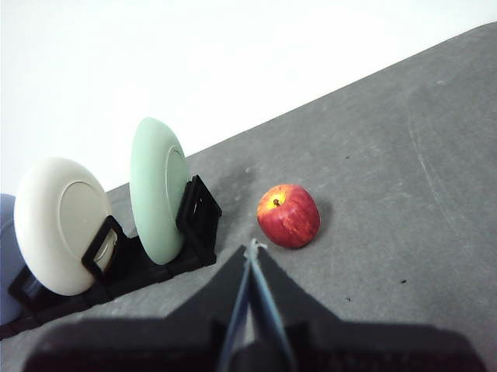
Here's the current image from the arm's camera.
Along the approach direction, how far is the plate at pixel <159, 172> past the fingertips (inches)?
11.0 inches.
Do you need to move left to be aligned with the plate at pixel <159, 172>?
Yes.
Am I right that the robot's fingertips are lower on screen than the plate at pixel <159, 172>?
Yes.
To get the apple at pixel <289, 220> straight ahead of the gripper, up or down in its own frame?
Down.
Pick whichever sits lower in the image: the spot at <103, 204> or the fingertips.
The fingertips.
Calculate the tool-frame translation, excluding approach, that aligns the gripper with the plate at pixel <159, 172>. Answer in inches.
4.4 inches to the left, then 2.4 inches down.
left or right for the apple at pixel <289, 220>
Right.
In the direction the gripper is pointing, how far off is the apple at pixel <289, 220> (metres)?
0.239 metres.
